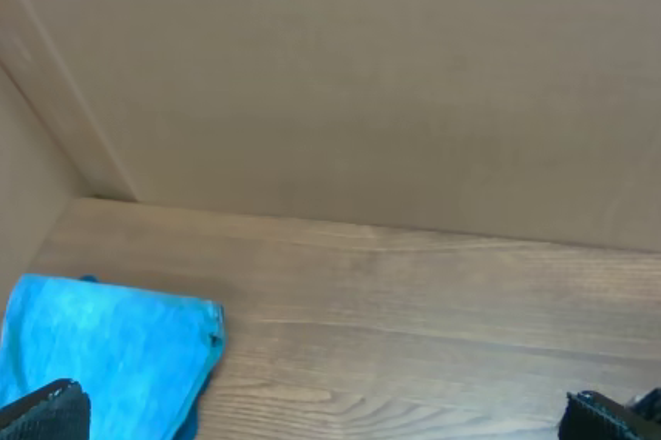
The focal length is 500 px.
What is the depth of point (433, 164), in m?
0.629
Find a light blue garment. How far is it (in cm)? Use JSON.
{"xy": [122, 338], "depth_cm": 56.0}
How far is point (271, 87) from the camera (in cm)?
56.5
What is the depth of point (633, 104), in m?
0.513
